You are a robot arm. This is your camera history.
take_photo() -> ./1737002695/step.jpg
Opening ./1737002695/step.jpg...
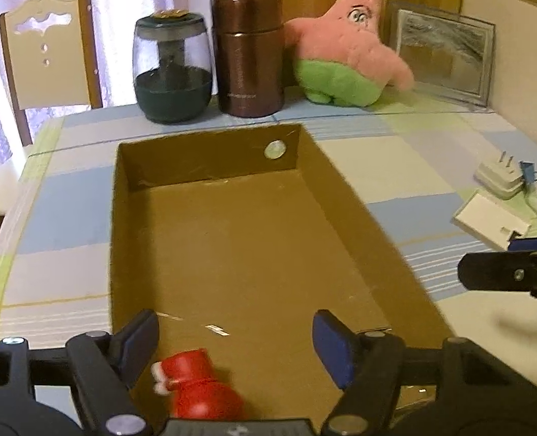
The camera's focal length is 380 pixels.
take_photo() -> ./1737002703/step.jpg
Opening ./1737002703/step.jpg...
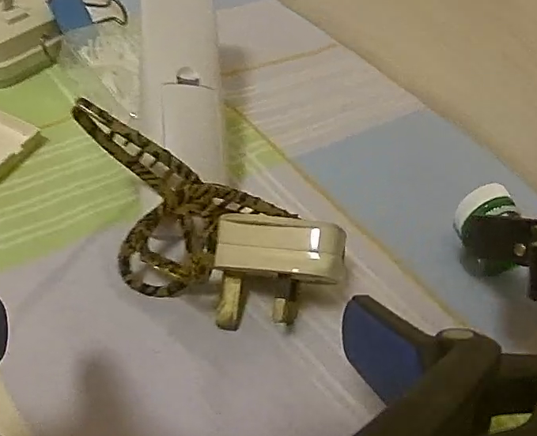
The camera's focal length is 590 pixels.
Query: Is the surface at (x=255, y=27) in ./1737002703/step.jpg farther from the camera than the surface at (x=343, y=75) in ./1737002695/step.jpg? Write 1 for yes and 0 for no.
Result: 0
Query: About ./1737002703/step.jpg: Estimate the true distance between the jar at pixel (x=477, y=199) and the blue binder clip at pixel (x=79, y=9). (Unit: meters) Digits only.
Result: 0.230
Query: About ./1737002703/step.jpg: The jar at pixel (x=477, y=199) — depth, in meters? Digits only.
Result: 0.264
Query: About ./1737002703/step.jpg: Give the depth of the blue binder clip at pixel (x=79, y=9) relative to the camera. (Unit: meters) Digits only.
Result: 0.298
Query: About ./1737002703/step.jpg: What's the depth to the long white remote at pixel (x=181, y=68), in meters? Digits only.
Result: 0.252
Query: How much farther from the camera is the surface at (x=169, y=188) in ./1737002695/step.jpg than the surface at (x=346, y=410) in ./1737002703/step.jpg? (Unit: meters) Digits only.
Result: 0.212
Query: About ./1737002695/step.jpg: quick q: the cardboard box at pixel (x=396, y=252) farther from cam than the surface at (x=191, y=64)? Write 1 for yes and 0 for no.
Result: 0
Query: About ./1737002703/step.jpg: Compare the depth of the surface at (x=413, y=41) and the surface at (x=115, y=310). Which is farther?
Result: surface at (x=413, y=41)
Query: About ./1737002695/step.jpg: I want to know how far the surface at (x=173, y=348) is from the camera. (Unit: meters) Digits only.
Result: 0.271
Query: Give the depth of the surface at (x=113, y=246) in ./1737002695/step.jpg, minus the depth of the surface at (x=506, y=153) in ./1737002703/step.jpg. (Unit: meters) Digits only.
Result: -0.074
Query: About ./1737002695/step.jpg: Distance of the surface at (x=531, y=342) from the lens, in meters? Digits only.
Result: 0.273
